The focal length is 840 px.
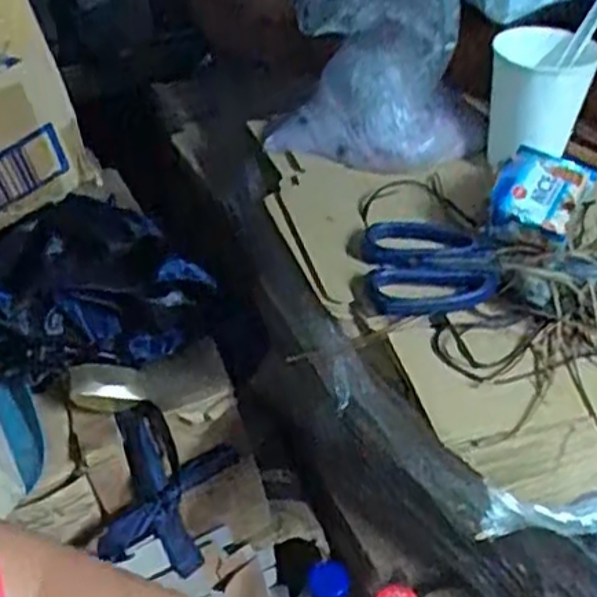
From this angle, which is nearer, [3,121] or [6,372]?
[3,121]

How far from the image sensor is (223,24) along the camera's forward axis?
0.760 metres

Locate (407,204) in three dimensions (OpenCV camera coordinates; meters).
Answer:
(0.072, -0.062, 0.557)

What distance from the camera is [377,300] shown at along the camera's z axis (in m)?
0.482

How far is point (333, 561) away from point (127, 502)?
7.28 inches

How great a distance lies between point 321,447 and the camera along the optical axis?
639 millimetres

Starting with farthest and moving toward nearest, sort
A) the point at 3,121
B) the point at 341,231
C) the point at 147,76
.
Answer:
the point at 147,76
the point at 341,231
the point at 3,121

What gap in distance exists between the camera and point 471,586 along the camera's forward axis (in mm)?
605

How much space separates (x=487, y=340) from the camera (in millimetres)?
458

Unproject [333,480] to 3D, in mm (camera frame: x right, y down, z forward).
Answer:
(27, 140, 638)

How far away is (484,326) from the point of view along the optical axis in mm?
468

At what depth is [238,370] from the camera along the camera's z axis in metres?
0.616

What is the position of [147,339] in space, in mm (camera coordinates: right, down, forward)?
(-104, 28, 575)

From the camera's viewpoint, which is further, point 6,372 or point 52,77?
point 6,372

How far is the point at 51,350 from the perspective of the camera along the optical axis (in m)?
0.559

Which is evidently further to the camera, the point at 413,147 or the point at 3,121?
the point at 413,147

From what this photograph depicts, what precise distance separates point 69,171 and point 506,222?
25.6cm

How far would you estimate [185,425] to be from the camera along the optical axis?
21.62 inches

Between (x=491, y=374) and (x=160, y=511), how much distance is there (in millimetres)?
244

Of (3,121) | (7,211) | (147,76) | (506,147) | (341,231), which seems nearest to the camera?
(3,121)

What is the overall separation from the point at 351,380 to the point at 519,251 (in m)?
0.127

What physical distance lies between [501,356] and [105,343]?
10.49 inches

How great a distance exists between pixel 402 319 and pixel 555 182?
143 millimetres
